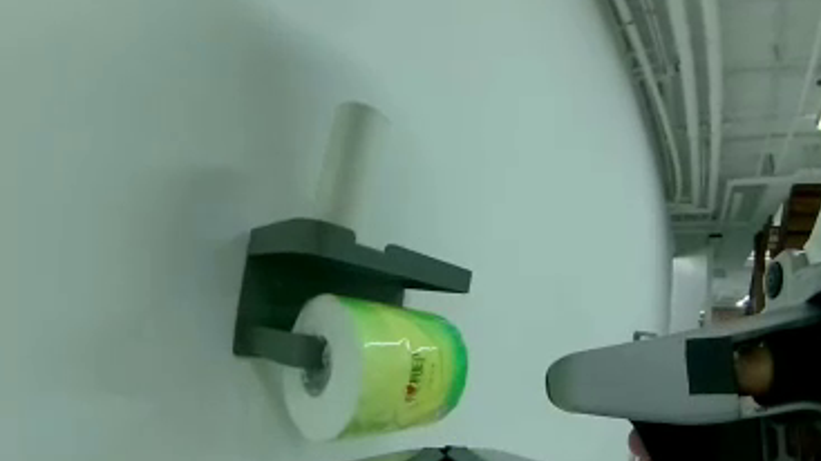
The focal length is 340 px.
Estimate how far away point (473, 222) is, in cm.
46.5
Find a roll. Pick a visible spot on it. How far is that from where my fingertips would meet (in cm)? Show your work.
Where the fingertips would meet: at (471, 434), depth ≈ 11.0 cm
Roll: at (379, 365), depth ≈ 19.2 cm
Ahead = object depth - fingertip depth = 19.2 - 11.0 = 8.2 cm
Right of the fingertips ≈ -4.8 cm
Down from the fingertips ≈ -0.2 cm
Distance = √(ahead² + right² + down²) = √(8.2² + (-4.8)² + (-0.2)²) = 9.5 cm
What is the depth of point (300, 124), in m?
0.27
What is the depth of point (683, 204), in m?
2.93
